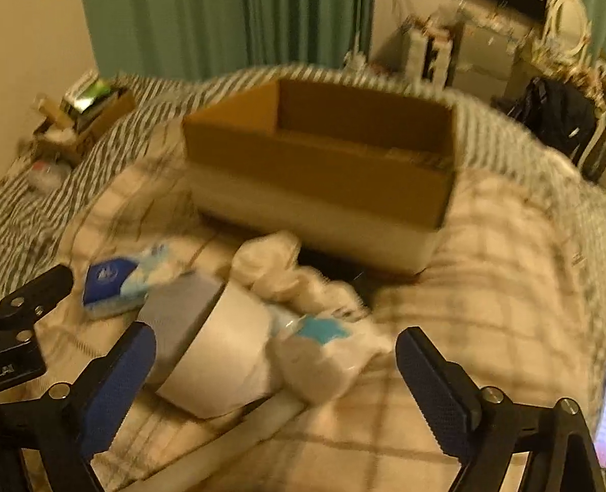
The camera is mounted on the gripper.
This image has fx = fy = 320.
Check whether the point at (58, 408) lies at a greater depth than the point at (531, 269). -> no
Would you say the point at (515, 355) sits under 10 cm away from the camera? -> no
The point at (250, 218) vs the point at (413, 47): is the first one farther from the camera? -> no
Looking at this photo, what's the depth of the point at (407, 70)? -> approx. 164.5 cm
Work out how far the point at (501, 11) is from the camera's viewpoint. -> approx. 142.3 cm
